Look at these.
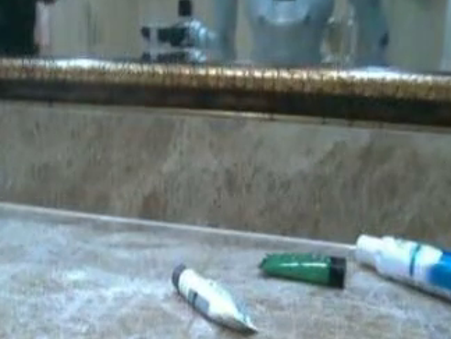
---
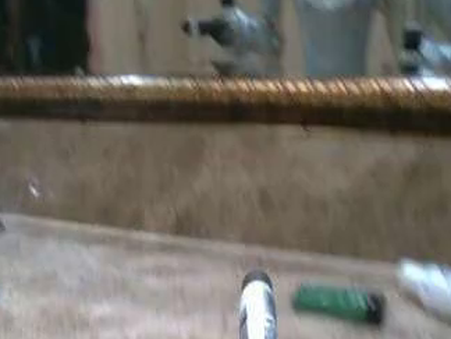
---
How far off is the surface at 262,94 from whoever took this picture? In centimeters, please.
59.5 centimetres.

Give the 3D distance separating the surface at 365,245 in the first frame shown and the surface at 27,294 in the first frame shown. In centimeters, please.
38.9 centimetres.

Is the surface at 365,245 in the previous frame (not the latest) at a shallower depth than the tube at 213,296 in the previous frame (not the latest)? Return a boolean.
False

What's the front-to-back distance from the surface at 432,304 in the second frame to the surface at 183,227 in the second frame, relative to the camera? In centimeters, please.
20.9 centimetres.

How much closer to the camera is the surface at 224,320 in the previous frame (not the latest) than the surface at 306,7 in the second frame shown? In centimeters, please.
85.7 centimetres.

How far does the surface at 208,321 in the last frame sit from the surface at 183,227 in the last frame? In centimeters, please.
20.6 centimetres.

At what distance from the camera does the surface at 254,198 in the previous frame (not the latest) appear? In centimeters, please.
64.7 centimetres.

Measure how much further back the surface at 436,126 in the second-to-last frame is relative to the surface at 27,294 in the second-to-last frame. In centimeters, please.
10.3 centimetres.

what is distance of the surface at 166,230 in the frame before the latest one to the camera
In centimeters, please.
65.8 centimetres.

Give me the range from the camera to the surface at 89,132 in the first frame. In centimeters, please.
71.3 centimetres.

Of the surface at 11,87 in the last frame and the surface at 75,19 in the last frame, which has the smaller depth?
The surface at 11,87 in the last frame.

